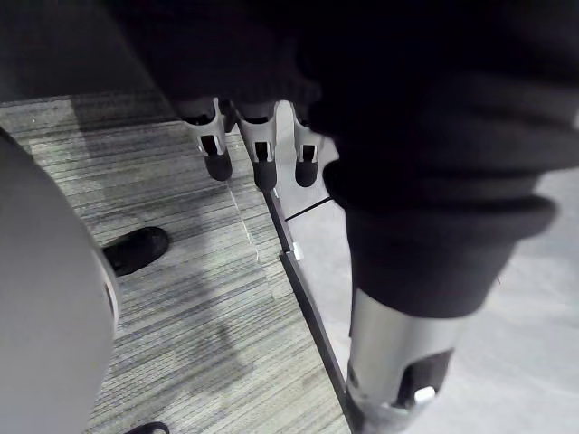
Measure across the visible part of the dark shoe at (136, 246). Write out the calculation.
Physical size: about 7.1 cm
Opposite edges: (129, 232), (146, 265)
Size in pixels = sqrt((146 - 129)^2 + (265 - 232)^2) = 37 px
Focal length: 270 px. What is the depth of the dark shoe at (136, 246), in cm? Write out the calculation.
Depth = focal length * physical size / size in pixels = 270 * 7.1 / 37 = 51.8 cm
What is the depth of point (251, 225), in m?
0.656
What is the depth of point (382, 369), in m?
0.065
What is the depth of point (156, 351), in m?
0.524
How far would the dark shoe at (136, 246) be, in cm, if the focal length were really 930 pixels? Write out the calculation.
Depth = focal length * physical size / size in pixels = 930 * 7.1 / 37 = 178.5 cm
